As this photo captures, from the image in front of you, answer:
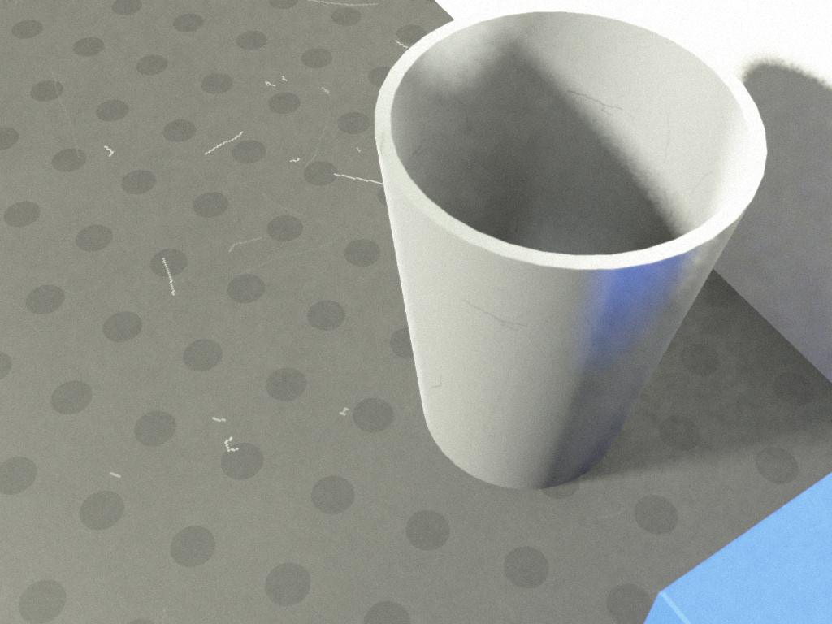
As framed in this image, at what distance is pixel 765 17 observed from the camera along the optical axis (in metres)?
0.248

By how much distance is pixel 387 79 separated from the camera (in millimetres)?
207

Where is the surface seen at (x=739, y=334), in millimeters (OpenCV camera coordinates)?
(90, 6, 292)

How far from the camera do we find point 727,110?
20.8 cm

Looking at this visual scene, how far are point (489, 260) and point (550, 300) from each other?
14mm

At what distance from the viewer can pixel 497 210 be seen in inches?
10.15

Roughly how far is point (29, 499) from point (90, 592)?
0.101ft

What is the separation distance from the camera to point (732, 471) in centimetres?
26.5

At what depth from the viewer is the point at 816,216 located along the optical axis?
10.27 inches

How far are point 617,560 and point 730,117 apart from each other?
107 mm

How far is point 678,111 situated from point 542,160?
37mm

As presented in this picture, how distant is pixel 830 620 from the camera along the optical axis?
0.666 ft

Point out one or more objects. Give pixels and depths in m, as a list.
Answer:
- cup [561,178]: 0.252 m

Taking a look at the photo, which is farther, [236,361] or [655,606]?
[236,361]

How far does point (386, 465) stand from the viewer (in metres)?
0.265

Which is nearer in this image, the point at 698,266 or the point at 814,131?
the point at 698,266

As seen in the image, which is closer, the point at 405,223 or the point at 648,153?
the point at 405,223

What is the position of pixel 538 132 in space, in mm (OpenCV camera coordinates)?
(28, -41, 243)
